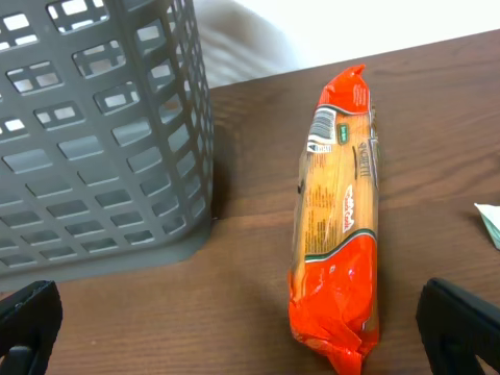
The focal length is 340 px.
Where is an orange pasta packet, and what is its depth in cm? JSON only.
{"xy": [332, 313], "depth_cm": 16.5}
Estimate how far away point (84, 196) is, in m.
0.23
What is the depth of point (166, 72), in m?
0.21
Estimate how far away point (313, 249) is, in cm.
23.0
